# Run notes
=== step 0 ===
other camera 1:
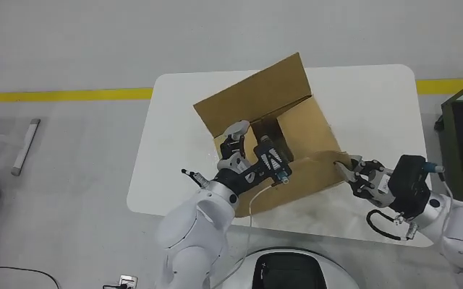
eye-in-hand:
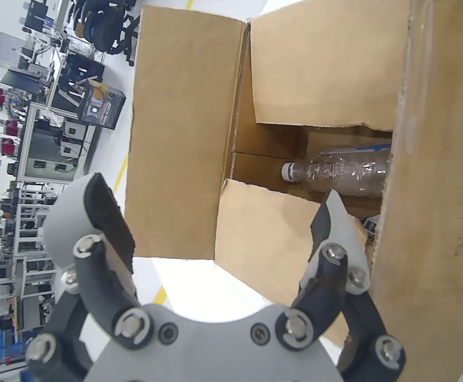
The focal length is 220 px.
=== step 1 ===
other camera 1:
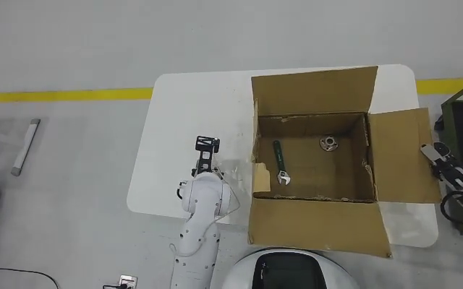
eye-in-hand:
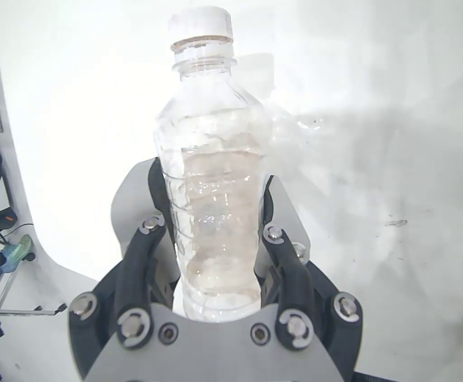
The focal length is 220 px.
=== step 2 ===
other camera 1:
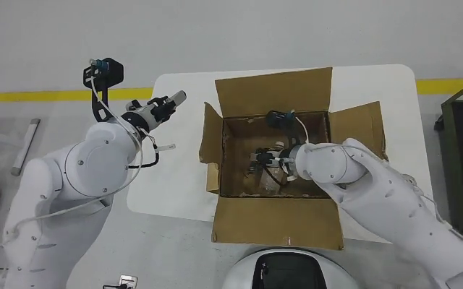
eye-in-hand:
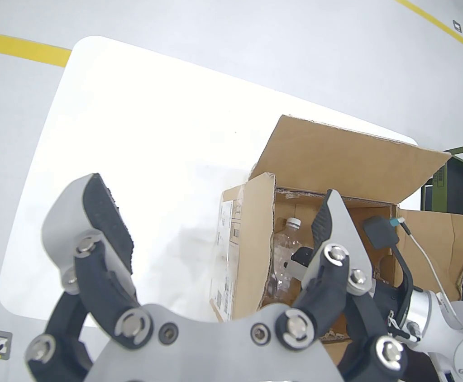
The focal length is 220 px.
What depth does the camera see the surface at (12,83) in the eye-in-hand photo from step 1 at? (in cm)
About 23.0cm.

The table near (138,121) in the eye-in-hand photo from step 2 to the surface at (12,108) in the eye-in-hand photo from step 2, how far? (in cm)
Estimated: 93.3cm.

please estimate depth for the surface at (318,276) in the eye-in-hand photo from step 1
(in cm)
It's roughly 8.6cm from the lens.

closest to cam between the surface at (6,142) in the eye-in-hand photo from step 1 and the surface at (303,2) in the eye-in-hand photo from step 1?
The nearer one is the surface at (303,2) in the eye-in-hand photo from step 1.

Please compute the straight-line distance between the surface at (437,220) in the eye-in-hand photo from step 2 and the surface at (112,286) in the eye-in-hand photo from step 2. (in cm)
Straight line: 53.4cm.

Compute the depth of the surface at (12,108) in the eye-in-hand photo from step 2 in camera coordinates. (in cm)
The depth is 86.1cm.

